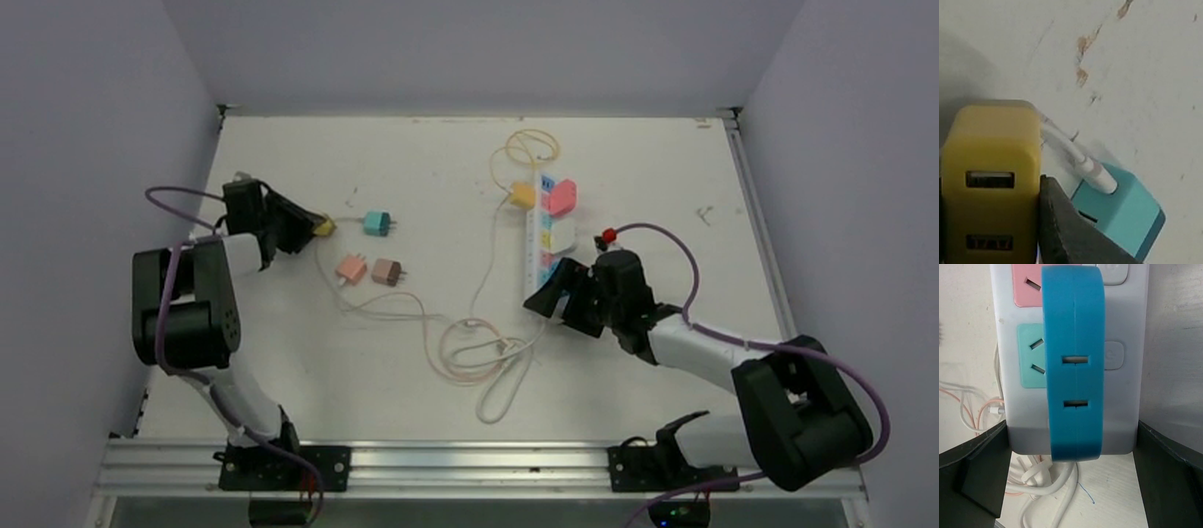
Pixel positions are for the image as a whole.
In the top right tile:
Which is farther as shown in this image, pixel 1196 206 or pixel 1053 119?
pixel 1196 206

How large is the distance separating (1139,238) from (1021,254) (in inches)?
4.62

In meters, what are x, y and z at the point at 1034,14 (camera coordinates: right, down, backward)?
(-0.014, -0.045, -0.182)

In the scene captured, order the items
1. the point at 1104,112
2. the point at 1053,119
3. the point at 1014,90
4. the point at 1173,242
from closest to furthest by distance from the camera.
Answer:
the point at 1014,90, the point at 1053,119, the point at 1104,112, the point at 1173,242

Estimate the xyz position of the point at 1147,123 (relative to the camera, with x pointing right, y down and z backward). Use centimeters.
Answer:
(4.1, -0.5, -26.8)

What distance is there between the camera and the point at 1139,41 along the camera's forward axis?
0.787 ft

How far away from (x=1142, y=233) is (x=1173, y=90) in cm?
8.6

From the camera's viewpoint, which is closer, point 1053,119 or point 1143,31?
point 1053,119

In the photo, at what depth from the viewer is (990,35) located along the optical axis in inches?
6.62

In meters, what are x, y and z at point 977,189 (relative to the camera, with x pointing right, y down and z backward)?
(-0.024, 0.014, -0.121)

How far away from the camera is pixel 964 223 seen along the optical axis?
0.124 meters

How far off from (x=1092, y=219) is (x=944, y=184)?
0.368 feet

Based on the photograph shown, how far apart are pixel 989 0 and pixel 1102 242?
101 millimetres

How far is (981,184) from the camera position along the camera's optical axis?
121 millimetres

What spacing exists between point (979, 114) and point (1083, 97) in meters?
0.089

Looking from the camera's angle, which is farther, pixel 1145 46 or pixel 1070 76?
pixel 1145 46

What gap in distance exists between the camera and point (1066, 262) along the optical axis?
86 mm

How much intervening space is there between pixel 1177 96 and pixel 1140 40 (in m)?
0.058

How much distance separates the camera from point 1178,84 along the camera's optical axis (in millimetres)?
283

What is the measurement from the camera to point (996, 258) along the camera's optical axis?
0.128m

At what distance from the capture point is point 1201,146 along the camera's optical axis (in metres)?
0.328

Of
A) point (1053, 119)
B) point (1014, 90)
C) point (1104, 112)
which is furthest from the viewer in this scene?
point (1104, 112)

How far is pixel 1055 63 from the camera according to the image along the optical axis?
0.650 feet
